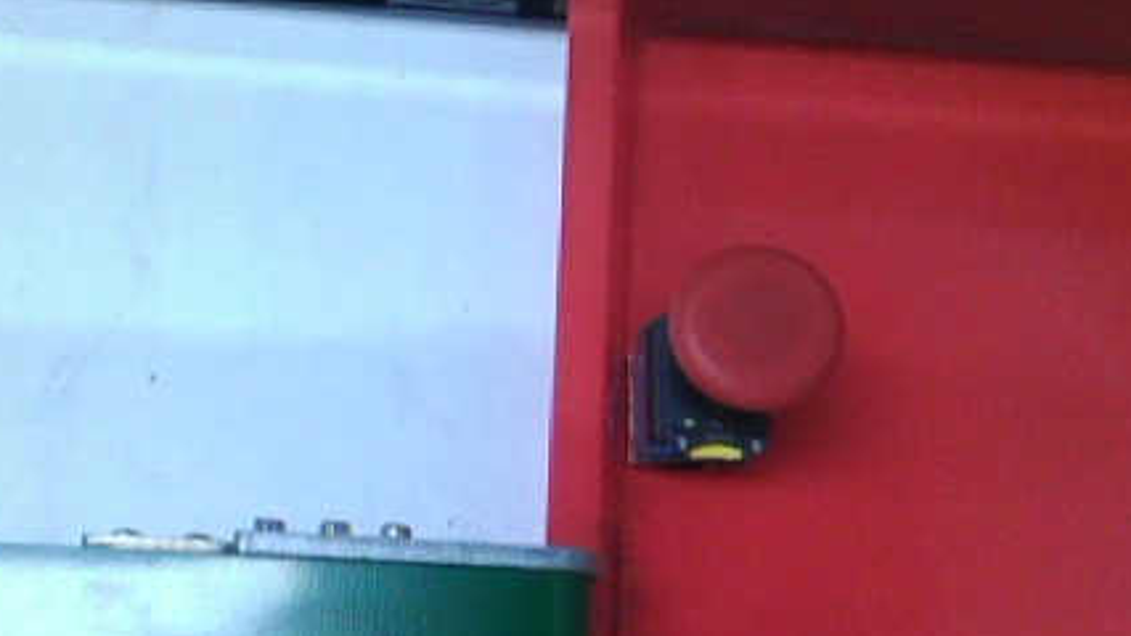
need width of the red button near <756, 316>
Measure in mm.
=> 37 mm.
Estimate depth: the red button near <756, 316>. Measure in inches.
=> 11.2 in.
